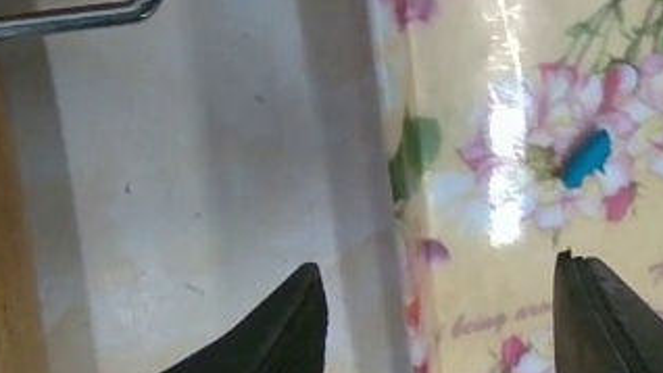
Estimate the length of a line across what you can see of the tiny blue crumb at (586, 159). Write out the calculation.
Actual size ≈ 1.4 cm
Endpoints: (563, 183), (610, 136)
Size in the image = √((610 − 563)² + (183 − 136)²) = 66 px
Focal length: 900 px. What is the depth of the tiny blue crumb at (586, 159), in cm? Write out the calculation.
Depth = focal length × actual size ÷ size in the image = 900 × 1.4 ÷ 66 = 19.1 cm
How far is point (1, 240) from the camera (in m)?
0.131
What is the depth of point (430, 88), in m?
0.169
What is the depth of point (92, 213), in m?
0.154
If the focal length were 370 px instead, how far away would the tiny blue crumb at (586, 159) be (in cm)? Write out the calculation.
Depth = focal length × actual size ÷ size in the image = 370 × 1.4 ÷ 66 = 7.8 cm
